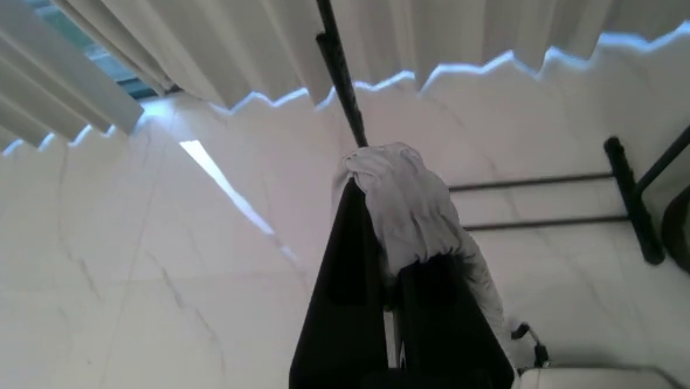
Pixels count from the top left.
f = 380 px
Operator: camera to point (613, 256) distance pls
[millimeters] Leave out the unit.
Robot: 1060
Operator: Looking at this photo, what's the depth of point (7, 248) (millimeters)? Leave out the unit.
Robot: 1586
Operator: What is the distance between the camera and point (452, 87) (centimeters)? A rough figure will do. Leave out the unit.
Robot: 145
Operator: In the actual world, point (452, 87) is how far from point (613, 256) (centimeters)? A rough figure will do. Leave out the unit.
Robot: 78
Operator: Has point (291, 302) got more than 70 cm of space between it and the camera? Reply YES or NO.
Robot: YES
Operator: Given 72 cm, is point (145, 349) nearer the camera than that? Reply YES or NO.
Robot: NO
